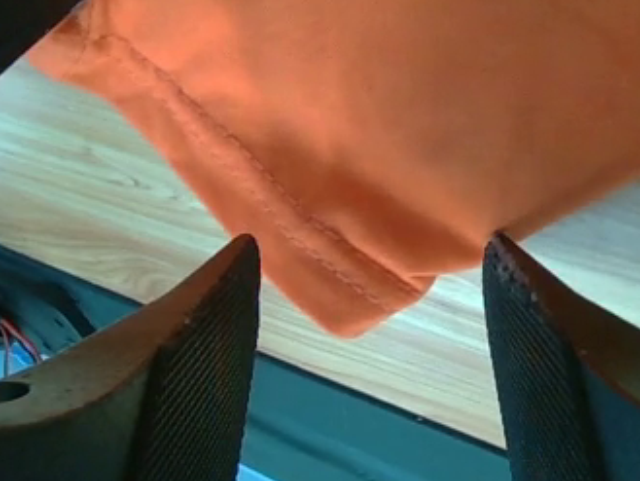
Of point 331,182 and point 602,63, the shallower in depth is point 602,63.
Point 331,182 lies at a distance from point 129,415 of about 0.09 meters.
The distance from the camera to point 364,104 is 0.13 meters.
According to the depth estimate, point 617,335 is 0.10 meters from the camera.
